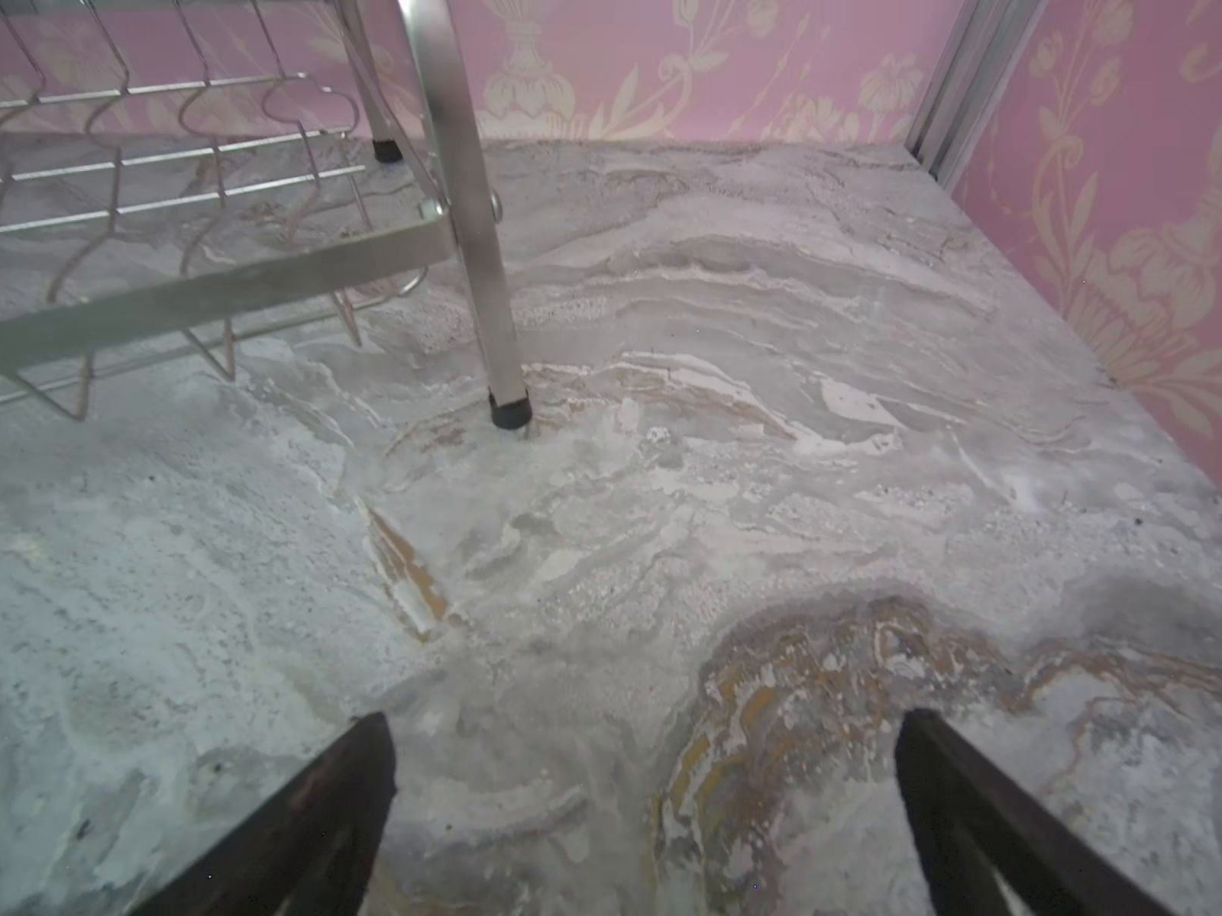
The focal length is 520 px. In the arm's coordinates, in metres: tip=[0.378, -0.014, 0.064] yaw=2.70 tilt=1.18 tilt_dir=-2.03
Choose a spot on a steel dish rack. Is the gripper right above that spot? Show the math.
Steel dish rack: pixel (36, 348)
Where the gripper would land: (626, 794)
Gap right in the image ≈ -0.132 m
Gap up in the image ≈ 0.065 m
Image right, in the arm's axes = (cos(yaw), sin(yaw)) = (cos(2.70), sin(2.70)) = (-0.904, 0.427)
Image up, in the arm's axes = (-sin(yaw), cos(yaw)) = (-0.427, -0.904)
Move = gap right × image right + gap up × image up = -0.132 × (-0.904, 0.427) + 0.065 × (-0.427, -0.904) = (0.092, -0.115) m
Target = tip + move = (0.378, -0.014) + (0.092, -0.115) = (0.470, -0.129) m
Length of the move = √(0.092² + (-0.115)²) = 0.147 m
Lined up (within 0.02 m)? 0.147 ≥ 0.02, so no
